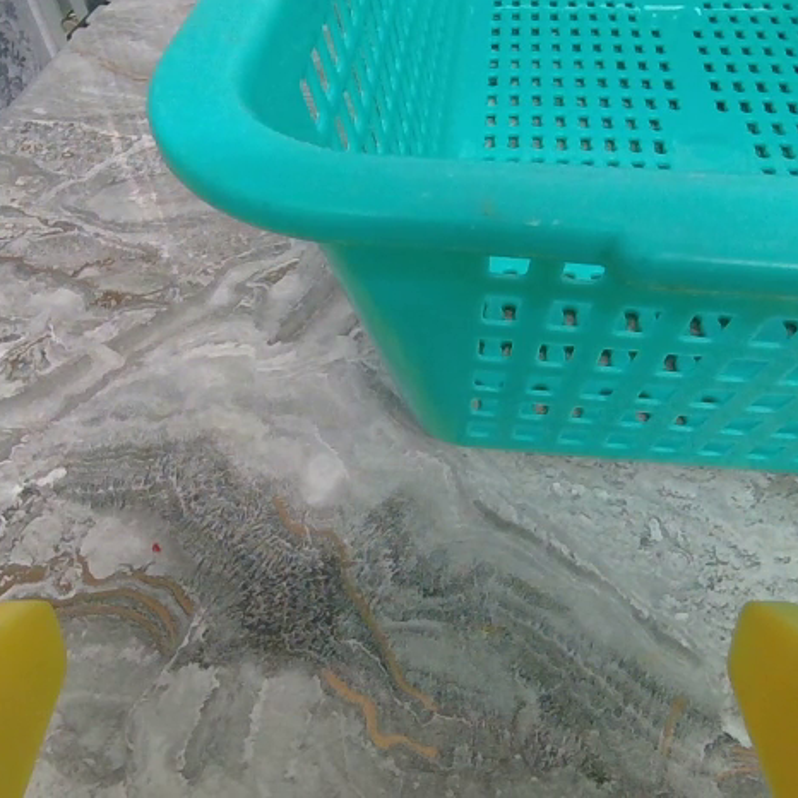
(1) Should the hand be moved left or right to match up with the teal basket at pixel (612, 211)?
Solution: Right, that's it.
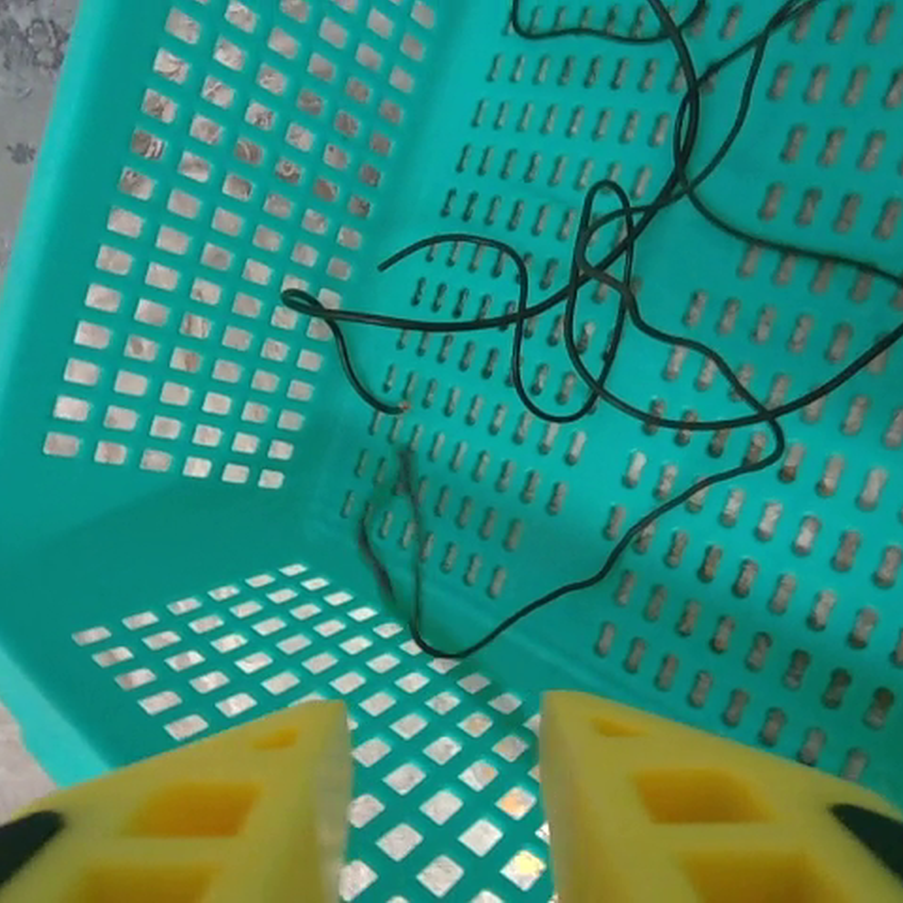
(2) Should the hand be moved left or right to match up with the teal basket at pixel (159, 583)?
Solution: Left, that's it.
